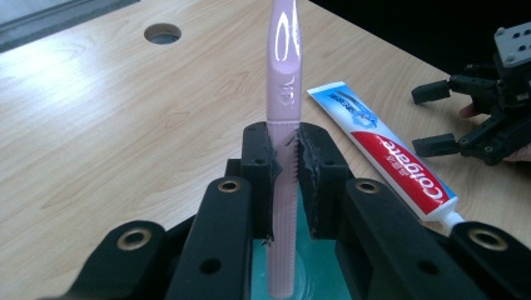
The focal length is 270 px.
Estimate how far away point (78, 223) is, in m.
0.223
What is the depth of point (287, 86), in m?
0.097
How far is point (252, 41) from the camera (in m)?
0.389
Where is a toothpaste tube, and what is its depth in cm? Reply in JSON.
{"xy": [428, 196], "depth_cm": 24.6}
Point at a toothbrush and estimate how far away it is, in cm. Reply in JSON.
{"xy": [284, 46], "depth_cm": 9.4}
